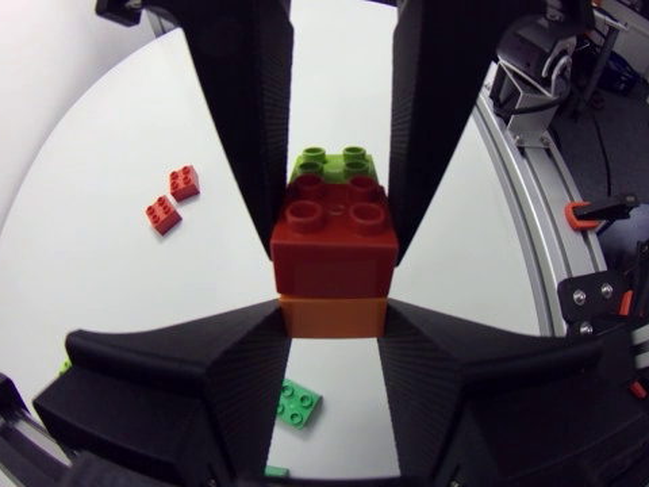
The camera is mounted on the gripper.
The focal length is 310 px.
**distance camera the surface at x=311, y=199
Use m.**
0.09 meters or so.

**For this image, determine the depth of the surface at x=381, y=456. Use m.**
0.20 meters, roughly.

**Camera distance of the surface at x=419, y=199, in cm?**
About 7 centimeters.

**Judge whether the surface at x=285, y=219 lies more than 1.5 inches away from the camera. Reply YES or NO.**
YES.

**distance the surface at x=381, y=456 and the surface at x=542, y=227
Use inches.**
approx 9 inches

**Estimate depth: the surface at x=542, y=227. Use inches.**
Somewhere near 9 inches.

